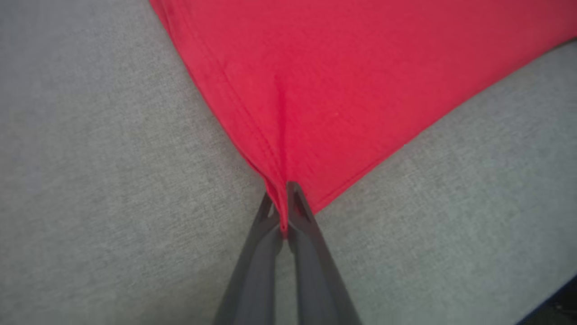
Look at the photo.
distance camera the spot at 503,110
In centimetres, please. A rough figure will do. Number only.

14

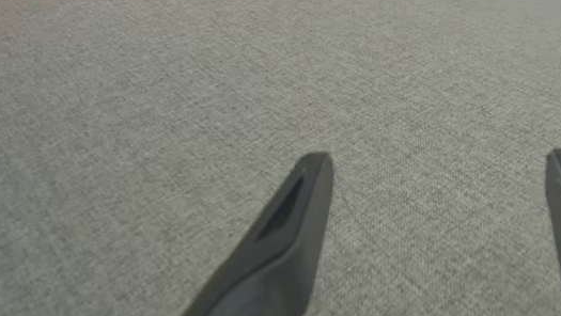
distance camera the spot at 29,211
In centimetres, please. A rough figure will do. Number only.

18

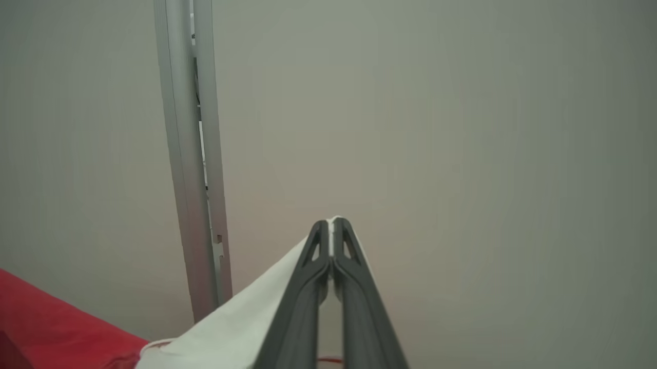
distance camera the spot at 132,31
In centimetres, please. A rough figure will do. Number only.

37

